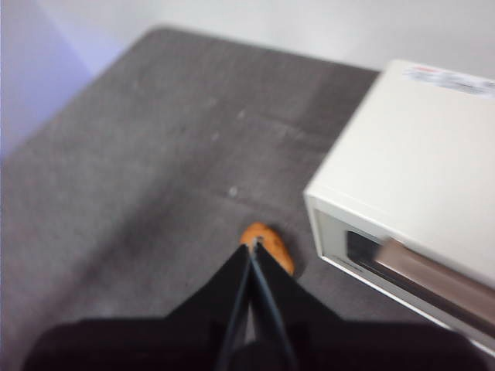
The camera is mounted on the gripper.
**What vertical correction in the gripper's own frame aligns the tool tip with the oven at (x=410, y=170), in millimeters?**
The TCP, moving up or down in the gripper frame to center on the oven at (x=410, y=170), needs to go 32 millimeters down.

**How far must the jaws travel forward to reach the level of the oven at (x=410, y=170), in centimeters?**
Measured along the approach axis, the fingertips are short of the oven at (x=410, y=170) by 18.8 centimeters.

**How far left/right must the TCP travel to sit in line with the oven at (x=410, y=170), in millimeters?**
For the fingers to line up with the oven at (x=410, y=170), the hand should shift 144 millimeters to the right.

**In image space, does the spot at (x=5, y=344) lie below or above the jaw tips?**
In the camera image, the spot at (x=5, y=344) is below the jaw tips.

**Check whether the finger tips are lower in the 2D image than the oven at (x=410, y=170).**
Yes.

